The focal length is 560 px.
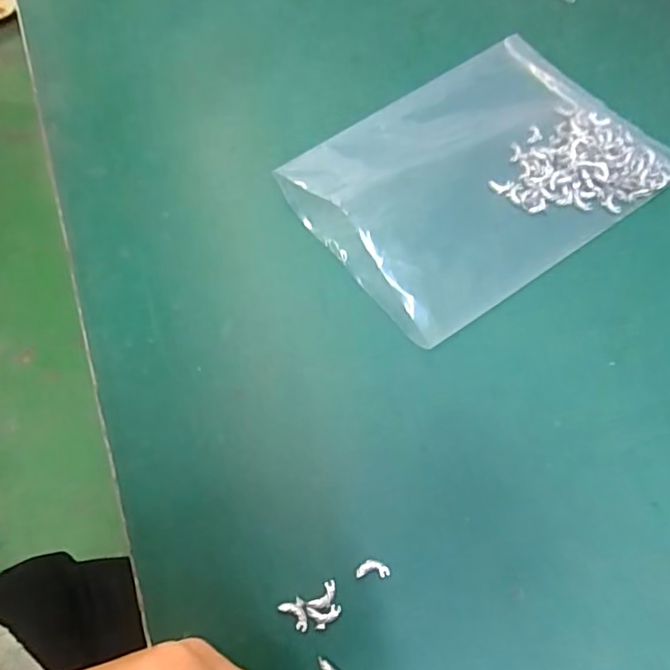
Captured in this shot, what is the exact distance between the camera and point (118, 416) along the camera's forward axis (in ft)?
0.926

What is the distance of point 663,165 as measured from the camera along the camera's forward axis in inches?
12.67

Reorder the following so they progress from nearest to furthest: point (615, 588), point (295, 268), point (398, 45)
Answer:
point (615, 588) → point (295, 268) → point (398, 45)

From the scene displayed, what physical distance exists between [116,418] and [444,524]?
0.167m

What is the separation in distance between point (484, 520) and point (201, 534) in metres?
0.129

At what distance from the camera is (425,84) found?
357 millimetres

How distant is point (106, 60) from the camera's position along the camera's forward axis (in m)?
0.391

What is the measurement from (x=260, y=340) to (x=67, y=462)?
2.939ft

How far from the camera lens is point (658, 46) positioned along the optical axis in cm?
36.9

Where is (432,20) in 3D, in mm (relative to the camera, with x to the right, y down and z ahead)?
(66, -213, 389)

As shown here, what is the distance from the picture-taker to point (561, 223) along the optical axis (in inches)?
12.38

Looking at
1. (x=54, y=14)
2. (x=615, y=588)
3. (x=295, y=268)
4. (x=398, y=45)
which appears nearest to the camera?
(x=615, y=588)

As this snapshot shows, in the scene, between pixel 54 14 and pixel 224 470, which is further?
pixel 54 14

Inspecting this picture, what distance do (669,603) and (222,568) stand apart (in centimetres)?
19.4

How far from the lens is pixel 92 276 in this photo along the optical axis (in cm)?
31.6

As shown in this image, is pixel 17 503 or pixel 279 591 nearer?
pixel 279 591

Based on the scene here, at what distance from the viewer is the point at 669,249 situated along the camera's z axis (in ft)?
1.000

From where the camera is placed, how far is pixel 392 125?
331mm

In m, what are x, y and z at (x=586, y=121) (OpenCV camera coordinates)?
(0.151, -0.128, 0.339)

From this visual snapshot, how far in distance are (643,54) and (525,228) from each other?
160mm

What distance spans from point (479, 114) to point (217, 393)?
0.738 ft

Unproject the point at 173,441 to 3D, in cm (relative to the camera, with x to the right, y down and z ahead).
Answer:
(-7.9, 5.2, 27.6)

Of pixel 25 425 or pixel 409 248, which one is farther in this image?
pixel 25 425
